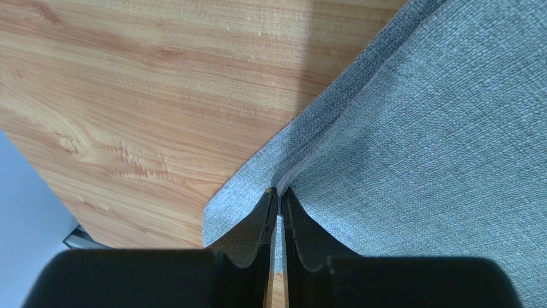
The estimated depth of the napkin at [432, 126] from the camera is 3.9 inches.
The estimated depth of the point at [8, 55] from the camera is 6.3 inches.
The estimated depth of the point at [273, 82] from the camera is 4.3 inches.
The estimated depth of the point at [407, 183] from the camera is 4.8 inches.
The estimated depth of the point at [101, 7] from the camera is 4.5 inches.
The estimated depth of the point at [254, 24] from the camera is 3.8 inches.
